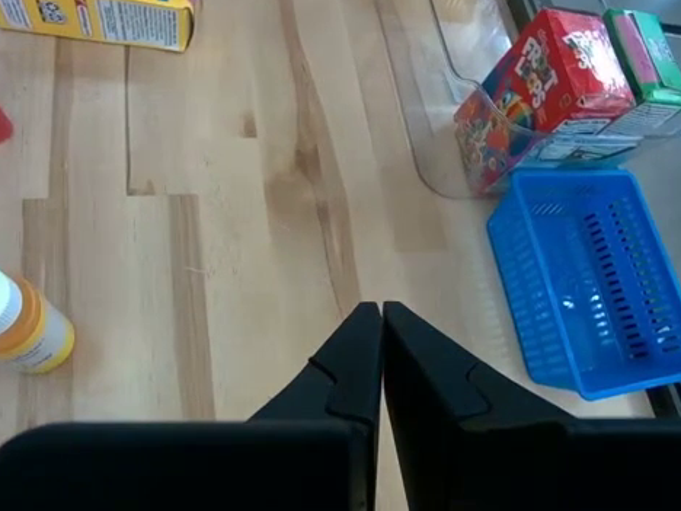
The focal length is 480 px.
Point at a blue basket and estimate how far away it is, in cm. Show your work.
Pixel: (611, 344)
Edges: (509, 302), (667, 257)
Apparent size = √((667 - 509)² + (302 - 257)²) = 164 px
Actual size ≈ 11.5 cm
Depth = focal length · actual size / apparent size = 480 · 11.5 / 164 = 33.7 cm
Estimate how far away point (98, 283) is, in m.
0.277
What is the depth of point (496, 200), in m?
0.386
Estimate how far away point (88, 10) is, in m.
0.308
